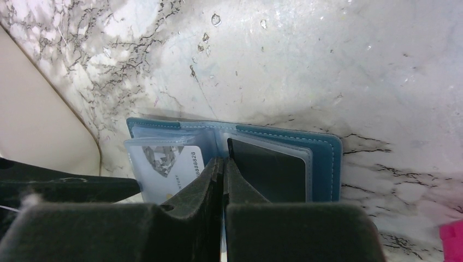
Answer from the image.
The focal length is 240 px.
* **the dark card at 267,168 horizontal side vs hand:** right
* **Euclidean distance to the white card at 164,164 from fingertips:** 42 millimetres
